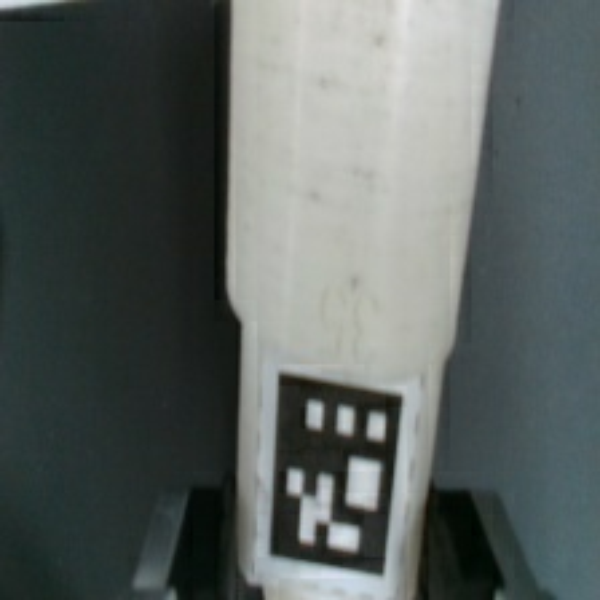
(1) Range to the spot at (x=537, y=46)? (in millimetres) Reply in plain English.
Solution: The depth of the spot at (x=537, y=46) is 100 millimetres.
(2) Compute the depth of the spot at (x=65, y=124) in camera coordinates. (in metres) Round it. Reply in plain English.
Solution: In this image, the depth of the spot at (x=65, y=124) is roughly 0.10 metres.
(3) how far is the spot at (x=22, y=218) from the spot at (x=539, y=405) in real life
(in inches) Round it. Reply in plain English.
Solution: The segment joining the spot at (x=539, y=405) and the spot at (x=22, y=218) has a length of 5 inches.
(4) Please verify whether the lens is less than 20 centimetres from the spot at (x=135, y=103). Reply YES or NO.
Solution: YES
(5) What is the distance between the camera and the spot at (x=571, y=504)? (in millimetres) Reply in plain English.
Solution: Seen from the camera, the spot at (x=571, y=504) lies at a depth of 107 millimetres.
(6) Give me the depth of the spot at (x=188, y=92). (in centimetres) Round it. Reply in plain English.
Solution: Looking through the camera, the spot at (x=188, y=92) is about 10 centimetres away.
